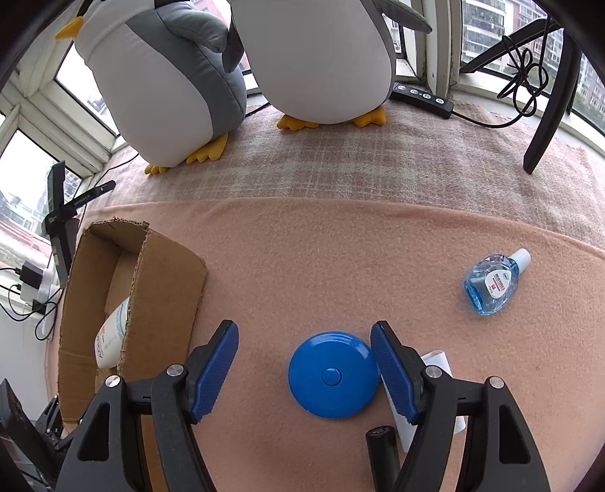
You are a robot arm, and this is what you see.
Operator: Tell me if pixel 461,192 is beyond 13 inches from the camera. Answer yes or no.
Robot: no
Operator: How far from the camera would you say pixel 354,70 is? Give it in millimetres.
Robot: 125 millimetres
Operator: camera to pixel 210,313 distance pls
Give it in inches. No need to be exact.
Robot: 6 inches
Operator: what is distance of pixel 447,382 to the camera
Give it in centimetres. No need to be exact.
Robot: 6 centimetres
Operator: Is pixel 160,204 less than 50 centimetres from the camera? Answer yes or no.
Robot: yes
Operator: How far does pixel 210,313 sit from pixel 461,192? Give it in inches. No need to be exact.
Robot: 8 inches
